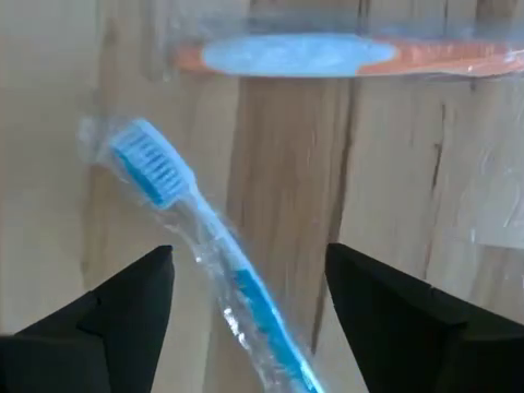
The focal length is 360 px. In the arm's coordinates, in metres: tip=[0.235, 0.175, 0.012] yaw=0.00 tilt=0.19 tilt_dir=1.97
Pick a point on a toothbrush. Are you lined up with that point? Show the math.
Toothbrush: at (316, 55)
Where the gripper would land: (255, 234)
Error right in the picture ≈ 0.018 m
Error up in the picture ≈ 0.063 m
Picture right, in the arm's axes = (cos(yaw), sin(yaw)) = (cos(0.00), sin(0.00)) = (1.000, 0.000)
Picture up, in the arm's axes = (-sin(yaw), cos(yaw)) = (0.000, 1.000)
Move = error right × picture right + error up × picture up = 0.018 × (1.000, 0.000) + 0.063 × (0.000, 1.000) = (0.018, 0.063) m
Target = tip + move = (0.235, 0.175) + (0.018, 0.063) = (0.253, 0.238) m
Distance to move = √(0.018² + 0.063²) = 0.066 m
Lined up (within 0.02 m)? 0.066 ≥ 0.02, so no
